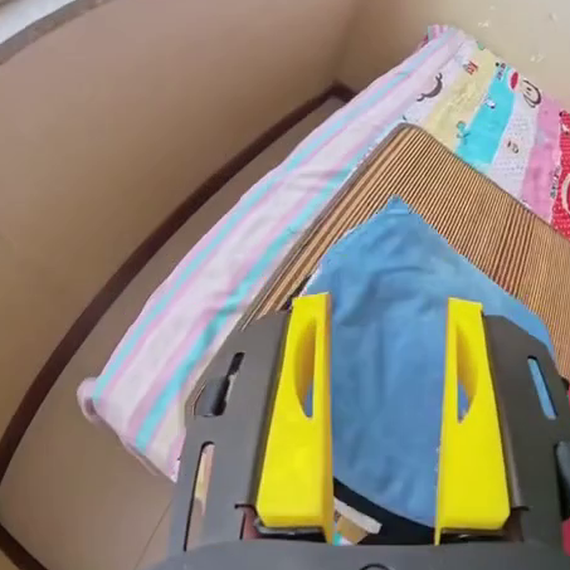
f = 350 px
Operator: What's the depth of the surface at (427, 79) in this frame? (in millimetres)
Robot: Depth: 943 millimetres.
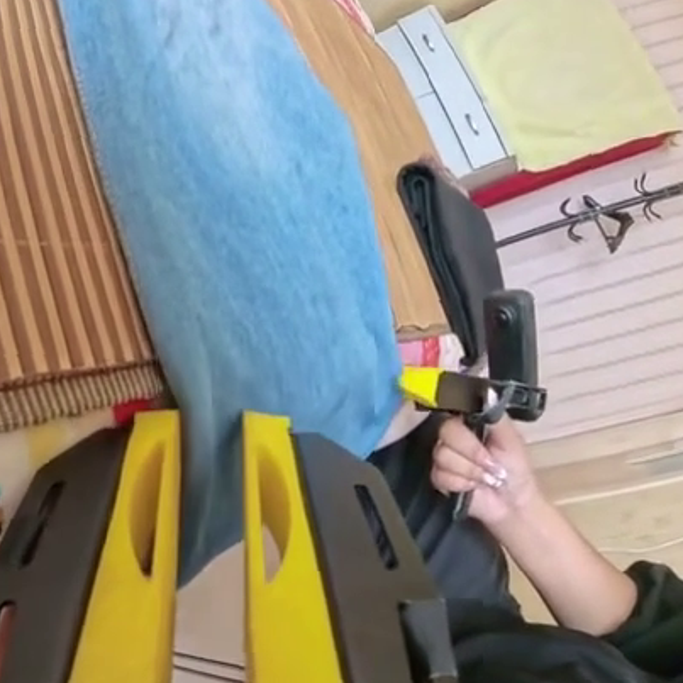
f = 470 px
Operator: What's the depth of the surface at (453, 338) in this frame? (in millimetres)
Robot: Depth: 887 millimetres.
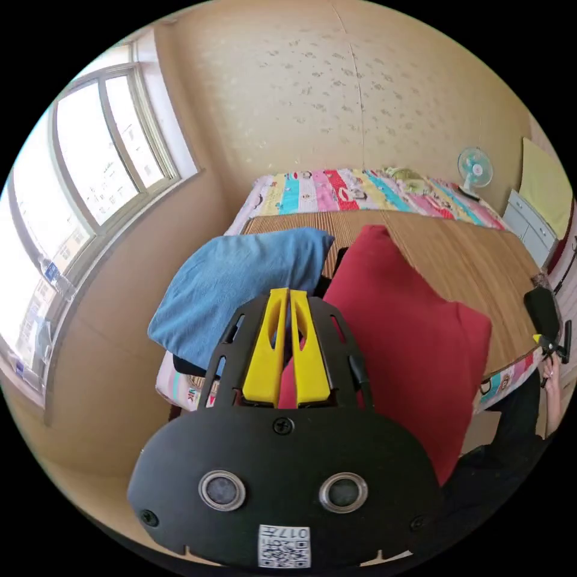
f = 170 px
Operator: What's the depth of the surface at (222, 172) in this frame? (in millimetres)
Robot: Depth: 1328 millimetres.
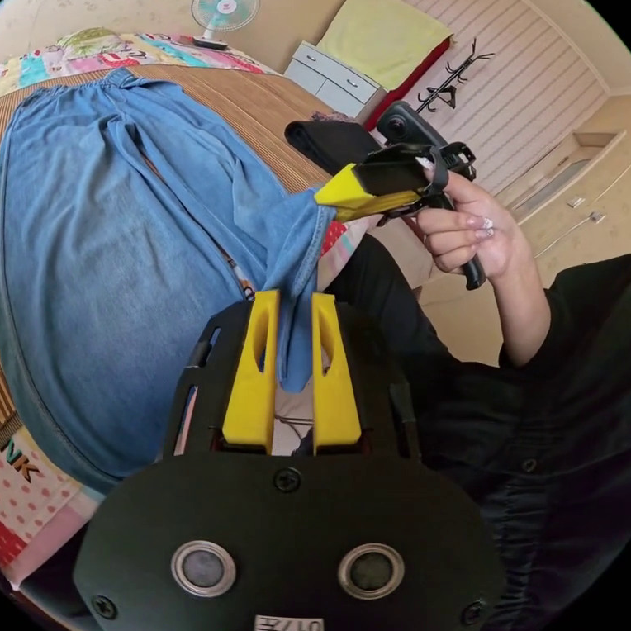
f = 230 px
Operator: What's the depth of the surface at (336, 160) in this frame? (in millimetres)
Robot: Depth: 577 millimetres.
